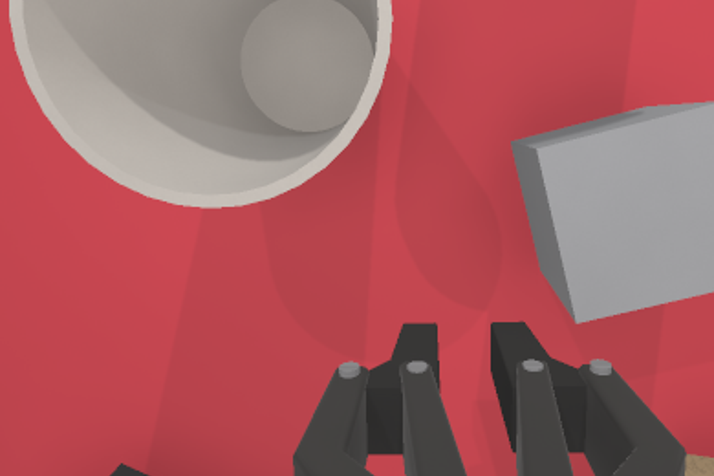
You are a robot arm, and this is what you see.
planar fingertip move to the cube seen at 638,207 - right by 2.0 in; up by 1.6 in
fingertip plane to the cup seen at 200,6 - 1.3 in
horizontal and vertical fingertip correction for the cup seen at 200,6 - left by 3.4 in; up by 4.1 in
